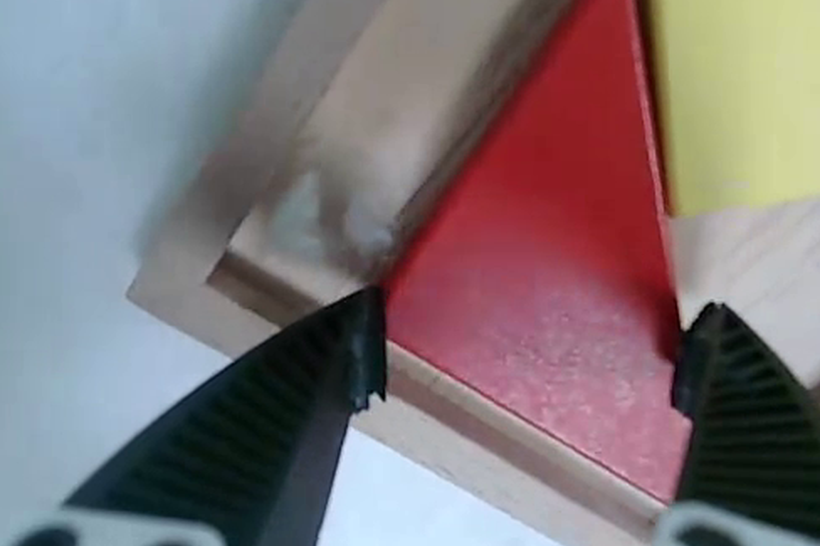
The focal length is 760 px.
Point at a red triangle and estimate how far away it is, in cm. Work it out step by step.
Position in the image: (531, 289)
Endpoints: (408, 249), (662, 222)
Apparent span = sqrt((662 - 408)**2 + (249 - 222)**2) = 255 px
Actual span ~ 4.2 cm
Distance from the camera = focal length * actual span / apparent span = 760 * 4.2 / 255 = 12.5 cm
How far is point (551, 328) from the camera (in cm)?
13.1
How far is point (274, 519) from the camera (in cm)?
8.3
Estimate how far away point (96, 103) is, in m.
0.129
